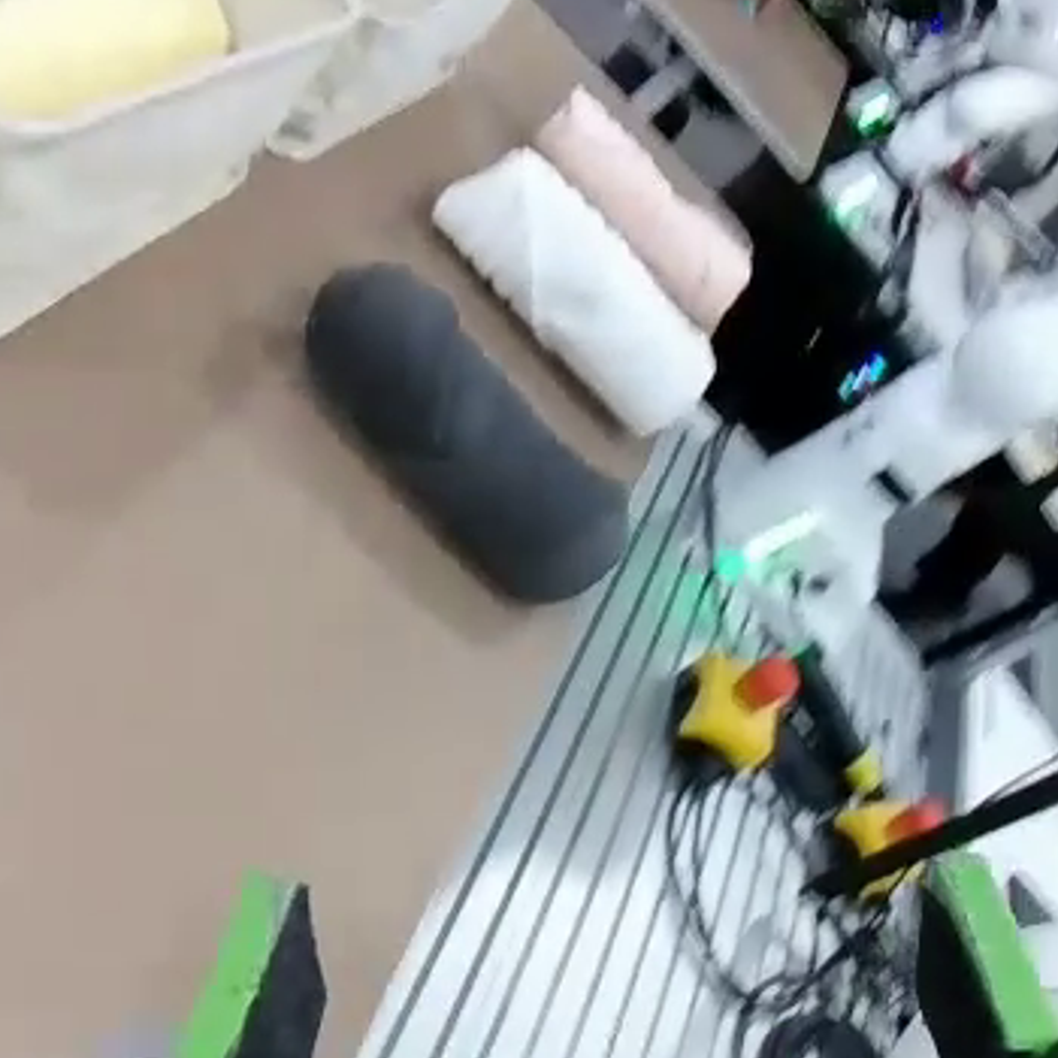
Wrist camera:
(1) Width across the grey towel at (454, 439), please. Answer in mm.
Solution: Close to 83 millimetres.
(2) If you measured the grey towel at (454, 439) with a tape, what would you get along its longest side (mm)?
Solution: I'd put the grey towel at (454, 439) at 212 millimetres.
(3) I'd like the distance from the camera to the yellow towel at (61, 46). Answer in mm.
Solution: I'd say 426 millimetres.
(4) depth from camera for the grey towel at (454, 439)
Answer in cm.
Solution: I'd say 54.6 centimetres.
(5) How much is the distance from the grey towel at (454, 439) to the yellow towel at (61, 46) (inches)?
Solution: Around 11.0 inches.
